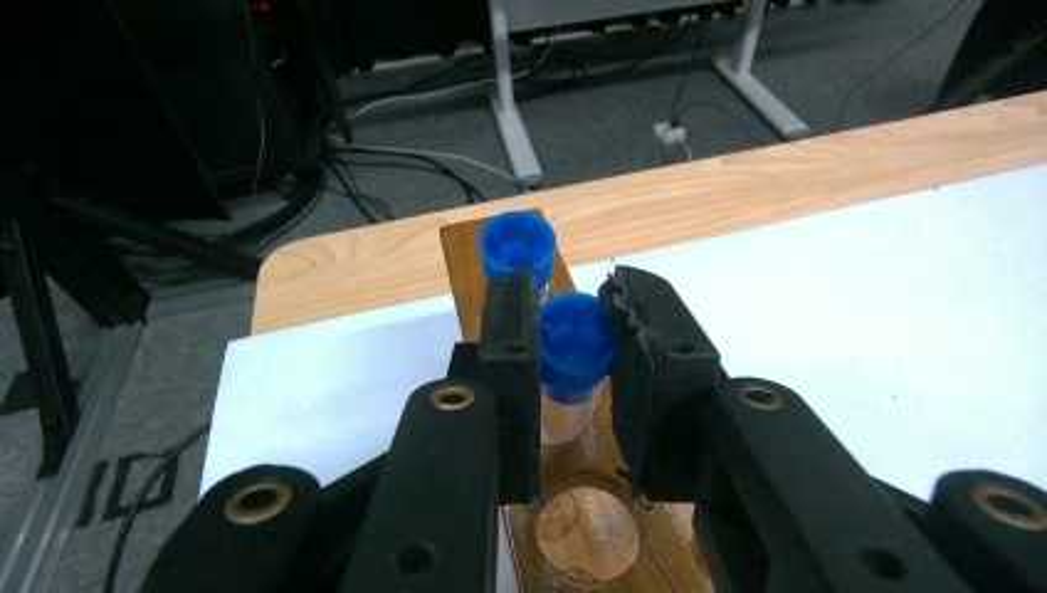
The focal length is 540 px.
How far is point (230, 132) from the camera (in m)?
1.189
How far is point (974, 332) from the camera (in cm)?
24.0
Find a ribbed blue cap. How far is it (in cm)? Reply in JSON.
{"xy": [576, 337], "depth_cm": 9.3}
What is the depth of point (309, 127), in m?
1.382
